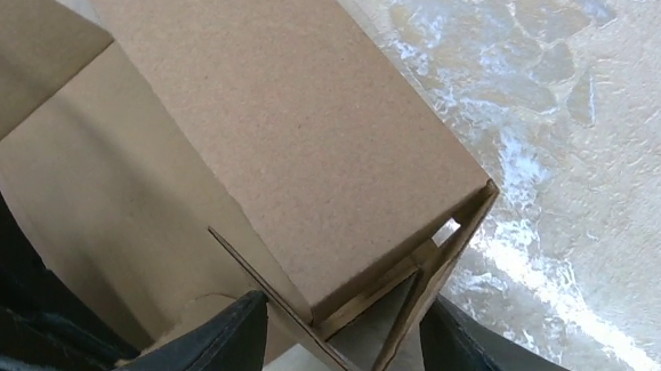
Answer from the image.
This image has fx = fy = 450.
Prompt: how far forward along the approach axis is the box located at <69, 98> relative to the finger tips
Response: Roughly 11.4 cm ahead of the tips.

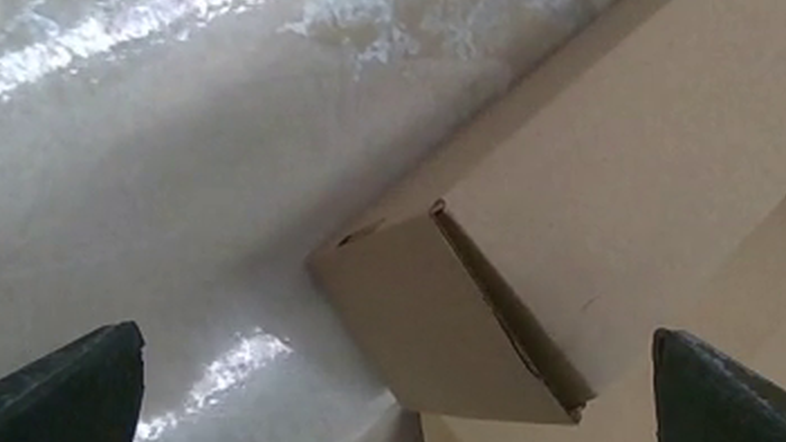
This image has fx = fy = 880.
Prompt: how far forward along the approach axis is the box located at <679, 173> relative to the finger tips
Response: Roughly 4.5 cm ahead of the tips.

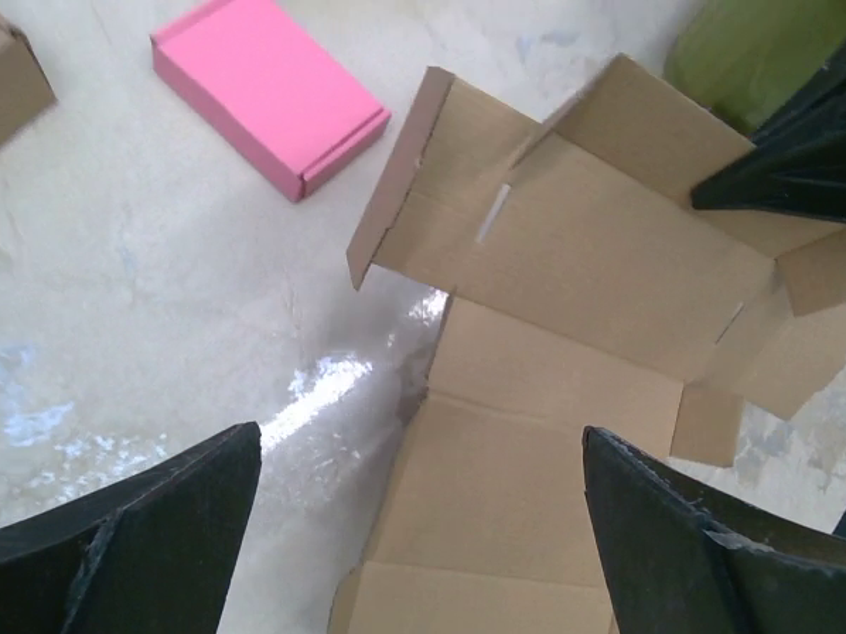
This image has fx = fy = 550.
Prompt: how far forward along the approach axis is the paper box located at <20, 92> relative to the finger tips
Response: Roughly 22.7 cm ahead of the tips.

